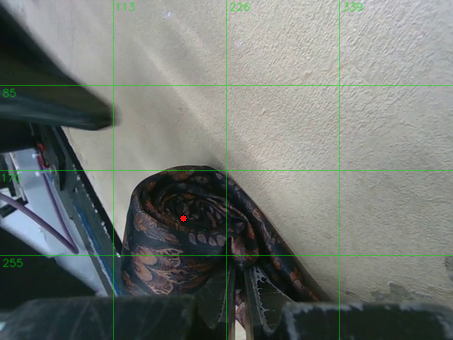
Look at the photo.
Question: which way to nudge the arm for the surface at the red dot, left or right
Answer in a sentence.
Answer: To grasp the surface at the red dot, the jaws have to slide left.

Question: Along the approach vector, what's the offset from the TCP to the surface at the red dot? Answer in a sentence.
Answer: In the gripper's forward direction, the gap from the tips to the surface at the red dot measures 5 mm.

